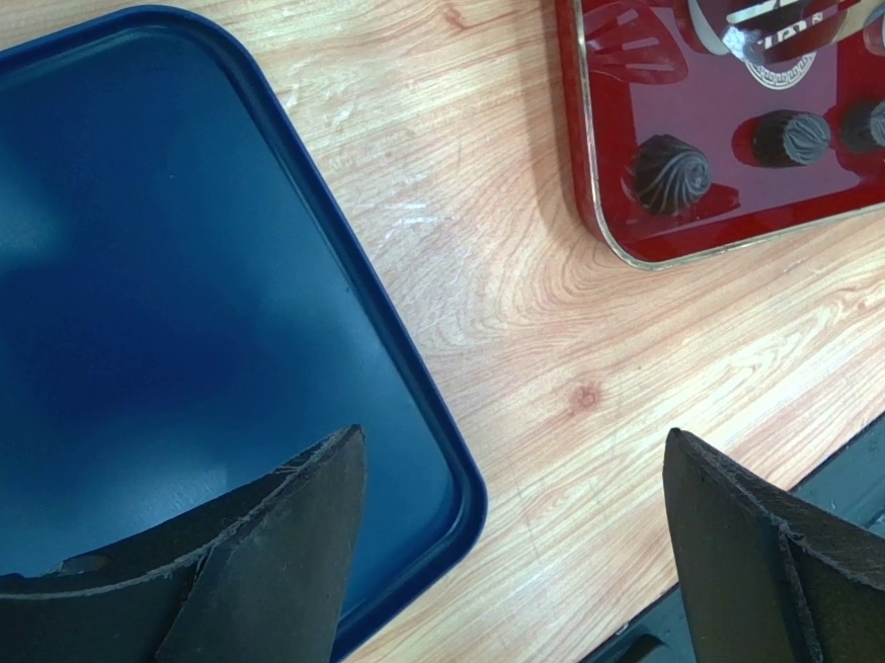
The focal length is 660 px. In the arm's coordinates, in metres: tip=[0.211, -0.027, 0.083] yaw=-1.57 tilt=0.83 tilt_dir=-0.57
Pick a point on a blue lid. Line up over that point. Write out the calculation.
Blue lid: at (132, 331)
Spot straight below the gripper: (392, 381)
Gap right in the image: about -0.073 m
Gap up in the image: about 0.022 m
Image right, in the arm's axes = (cos(yaw), sin(yaw)) = (cos(-1.57), sin(-1.57)) = (0.001, -1.000)
Image up, in the arm's axes = (-sin(yaw), cos(yaw)) = (1.000, 0.001)
Move = gap right * image right + gap up * image up = -0.073 * (0.001, -1.000) + 0.022 * (1.000, 0.001) = (0.022, 0.073) m
New position = tip + move = (0.211, -0.027) + (0.022, 0.073) = (0.233, 0.046) m
Distance to move = sqrt(0.022^2 + 0.073^2) = 0.076 m
Lined up before the move (within 0.02 m)? 0.076 >= 0.02, so no
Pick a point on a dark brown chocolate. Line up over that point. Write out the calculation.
Dark brown chocolate: at (672, 169)
Spot straight below the gripper: (392, 381)
Gap right in the image: about 0.106 m
Gap up in the image: about 0.072 m
Image right, in the arm's axes = (cos(yaw), sin(yaw)) = (cos(-1.57), sin(-1.57)) = (0.001, -1.000)
Image up, in the arm's axes = (-sin(yaw), cos(yaw)) = (1.000, 0.001)
Move = gap right * image right + gap up * image up = 0.106 * (0.001, -1.000) + 0.072 * (1.000, 0.001) = (0.072, -0.106) m
New position = tip + move = (0.211, -0.027) + (0.072, -0.106) = (0.283, -0.133) m
Distance to move = sqrt(0.072^2 + (-0.106)^2) = 0.128 m
Lined up before the move (within 0.02 m)? 0.128 >= 0.02, so no
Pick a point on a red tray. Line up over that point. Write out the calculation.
Red tray: at (650, 85)
Spot straight below the gripper: (392, 381)
Gap right in the image: about 0.103 m
Gap up in the image: about 0.103 m
Image right, in the arm's axes = (cos(yaw), sin(yaw)) = (cos(-1.57), sin(-1.57)) = (0.001, -1.000)
Image up, in the arm's axes = (-sin(yaw), cos(yaw)) = (1.000, 0.001)
Move = gap right * image right + gap up * image up = 0.103 * (0.001, -1.000) + 0.103 * (1.000, 0.001) = (0.103, -0.103) m
New position = tip + move = (0.211, -0.027) + (0.103, -0.103) = (0.314, -0.130) m
Distance to move = sqrt(0.103^2 + (-0.103)^2) = 0.146 m
Lined up before the move (within 0.02 m)? 0.146 >= 0.02, so no
